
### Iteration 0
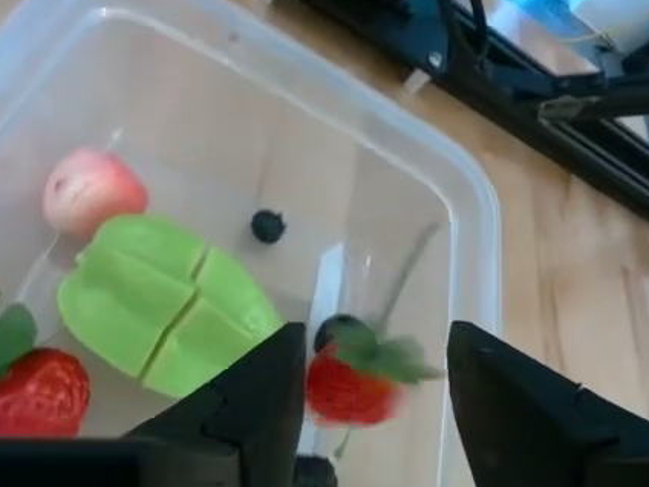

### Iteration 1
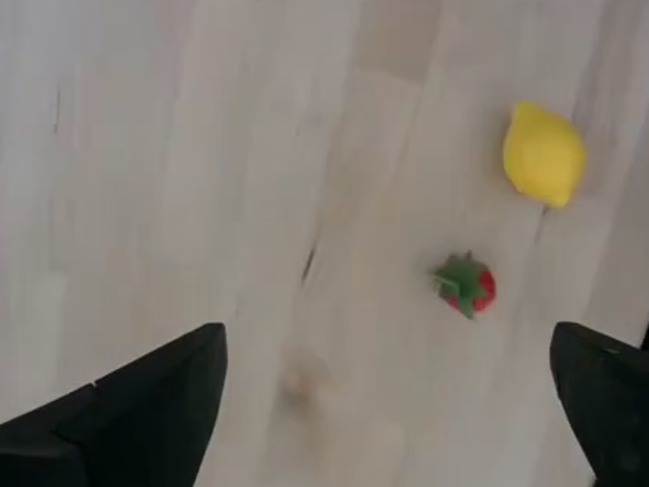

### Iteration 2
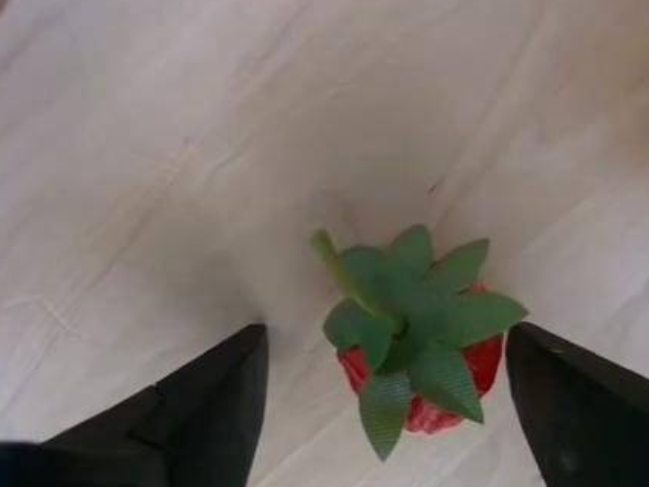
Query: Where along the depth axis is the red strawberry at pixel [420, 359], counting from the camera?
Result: The camera is 94mm from the red strawberry at pixel [420, 359].
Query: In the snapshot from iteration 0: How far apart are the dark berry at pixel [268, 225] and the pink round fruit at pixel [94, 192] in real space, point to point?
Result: Around 71mm, point to point.
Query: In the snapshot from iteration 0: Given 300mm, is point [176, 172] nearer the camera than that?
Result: Yes
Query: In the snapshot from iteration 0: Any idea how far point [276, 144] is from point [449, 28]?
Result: About 163mm, straight-line.
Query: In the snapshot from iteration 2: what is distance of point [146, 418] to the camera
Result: 62mm or so.
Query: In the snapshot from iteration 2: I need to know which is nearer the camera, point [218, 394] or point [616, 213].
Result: It's point [218, 394].
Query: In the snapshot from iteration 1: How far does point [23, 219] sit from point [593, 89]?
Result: Roughly 364mm.
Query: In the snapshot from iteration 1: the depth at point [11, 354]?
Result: Looks like 310mm.
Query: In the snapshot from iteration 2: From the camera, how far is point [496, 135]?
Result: Roughly 107mm.
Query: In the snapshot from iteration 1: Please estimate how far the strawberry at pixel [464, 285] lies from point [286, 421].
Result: ~149mm
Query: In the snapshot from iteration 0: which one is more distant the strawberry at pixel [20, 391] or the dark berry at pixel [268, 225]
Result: The dark berry is the more distant one.
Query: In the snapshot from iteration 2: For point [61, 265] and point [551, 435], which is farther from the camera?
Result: Point [61, 265] is further away.
